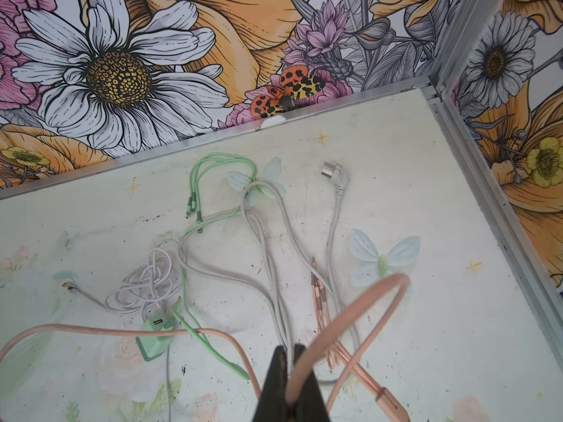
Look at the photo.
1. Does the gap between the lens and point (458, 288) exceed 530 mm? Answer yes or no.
No.
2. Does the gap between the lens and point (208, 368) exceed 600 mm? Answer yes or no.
No.
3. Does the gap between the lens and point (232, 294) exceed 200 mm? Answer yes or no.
Yes.
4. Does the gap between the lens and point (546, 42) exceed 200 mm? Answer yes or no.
Yes.
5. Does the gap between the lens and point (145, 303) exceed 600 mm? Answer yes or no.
No.
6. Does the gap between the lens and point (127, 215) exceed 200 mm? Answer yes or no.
Yes.
